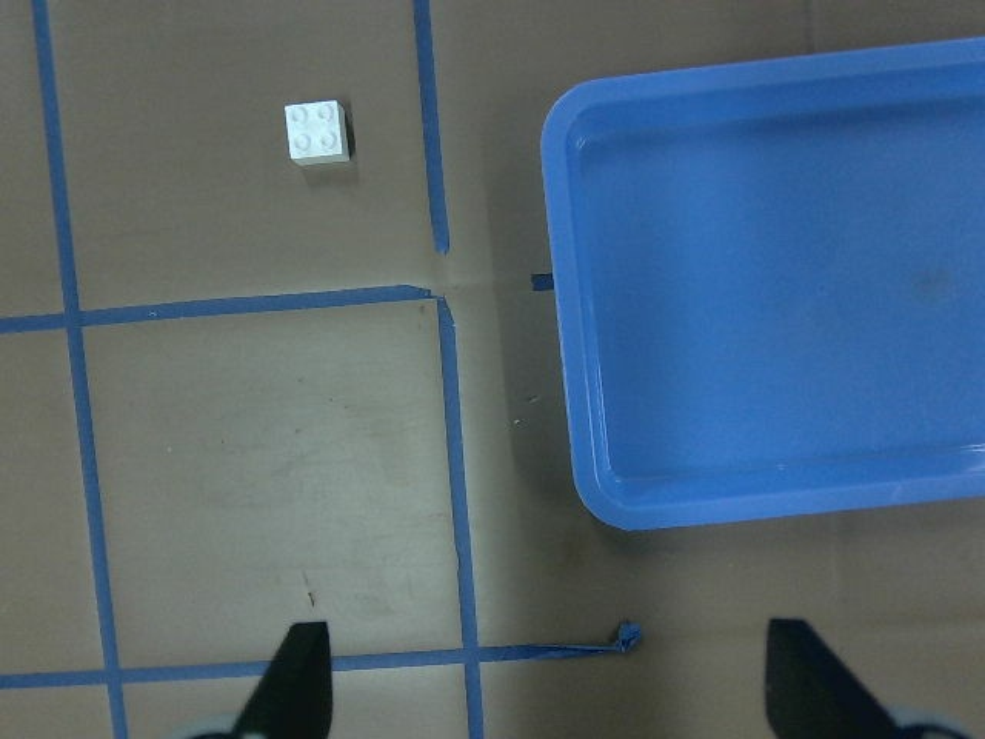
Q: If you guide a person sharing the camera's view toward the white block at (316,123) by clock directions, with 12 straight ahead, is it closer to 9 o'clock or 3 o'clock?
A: 9 o'clock
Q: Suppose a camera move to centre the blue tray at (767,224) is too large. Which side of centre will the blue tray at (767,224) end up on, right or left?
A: Left
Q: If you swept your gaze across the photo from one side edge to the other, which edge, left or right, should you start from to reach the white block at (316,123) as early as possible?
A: Left
